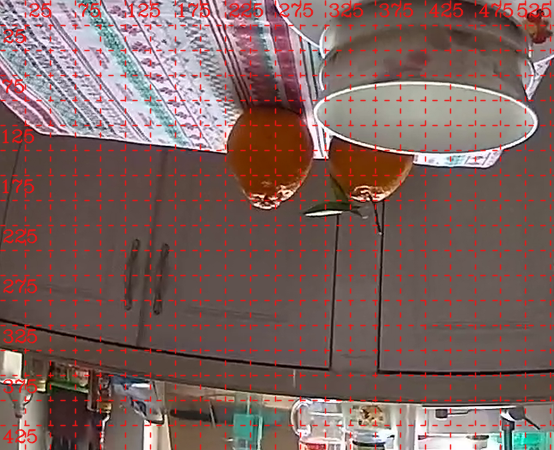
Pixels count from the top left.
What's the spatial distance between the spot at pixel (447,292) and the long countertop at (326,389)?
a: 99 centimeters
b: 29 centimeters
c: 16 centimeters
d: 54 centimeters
b: 29 centimeters
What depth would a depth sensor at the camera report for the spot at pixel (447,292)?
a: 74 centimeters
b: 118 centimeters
b: 118 centimeters
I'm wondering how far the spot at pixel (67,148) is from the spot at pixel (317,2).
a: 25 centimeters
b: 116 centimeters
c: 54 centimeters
b: 116 centimeters
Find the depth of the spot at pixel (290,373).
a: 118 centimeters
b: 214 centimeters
a: 118 centimeters
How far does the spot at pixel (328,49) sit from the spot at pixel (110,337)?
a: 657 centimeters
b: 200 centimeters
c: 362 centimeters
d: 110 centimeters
d: 110 centimeters
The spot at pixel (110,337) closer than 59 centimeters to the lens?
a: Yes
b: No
b: No
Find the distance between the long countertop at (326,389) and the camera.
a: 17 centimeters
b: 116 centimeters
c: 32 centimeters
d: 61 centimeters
b: 116 centimeters
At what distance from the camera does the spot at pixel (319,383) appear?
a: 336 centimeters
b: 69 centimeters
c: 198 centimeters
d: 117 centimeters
d: 117 centimeters
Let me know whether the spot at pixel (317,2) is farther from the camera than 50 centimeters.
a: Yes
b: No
b: No
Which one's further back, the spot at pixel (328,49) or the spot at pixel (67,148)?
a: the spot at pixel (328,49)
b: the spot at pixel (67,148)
b: the spot at pixel (67,148)
